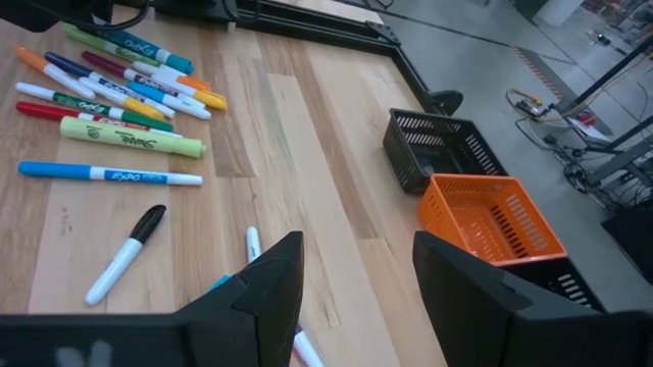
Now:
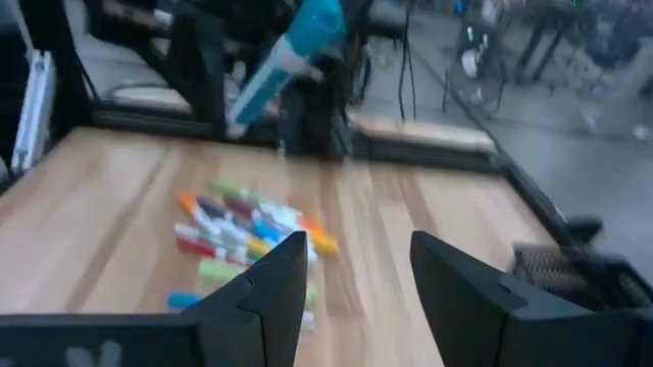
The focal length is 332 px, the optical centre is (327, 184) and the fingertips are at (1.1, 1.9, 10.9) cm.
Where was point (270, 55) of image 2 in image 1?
out of view
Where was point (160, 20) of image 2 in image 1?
out of view
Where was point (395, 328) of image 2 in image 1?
[283, 185]
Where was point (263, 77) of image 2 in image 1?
out of view
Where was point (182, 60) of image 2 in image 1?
out of view
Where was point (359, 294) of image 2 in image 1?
[248, 156]
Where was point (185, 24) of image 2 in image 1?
out of view
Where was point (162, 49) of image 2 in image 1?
out of view
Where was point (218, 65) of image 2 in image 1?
out of view
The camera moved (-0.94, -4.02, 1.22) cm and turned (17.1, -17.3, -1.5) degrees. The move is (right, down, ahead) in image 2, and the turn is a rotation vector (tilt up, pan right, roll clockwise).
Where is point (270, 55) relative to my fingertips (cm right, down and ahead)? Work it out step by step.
Match in image 1: out of view, so can't triangulate
Depth ≈ 17.4 cm
Right of the camera = (x − centre x) × depth / focal length = (270 − 327) × 17.4 / 332 = -3.0 cm
Down from the camera = (y − centre y) × depth / focal length = (55 − 184) × 17.4 / 332 = -6.8 cm
Offset = (right, down, depth) − fingertips = (-3.0, -6.8, 17.4) − (1.1, 1.9, 10.9) = (-4.1, -8.7, 6.5) cm
Between the fingers? no
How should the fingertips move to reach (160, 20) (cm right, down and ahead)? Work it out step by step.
Match in image 1: out of view, so can't triangulate
Depth ≈ 22.5 cm
Right of the camera ≈ -11.5 cm
Down from the camera ≈ -11.3 cm
Offset = (right, down, depth) − fingertips = (-11.5, -11.3, 22.5) − (1.1, 1.9, 10.9) = (-12.6, -13.2, 11.6) cm
Between the fingers? no
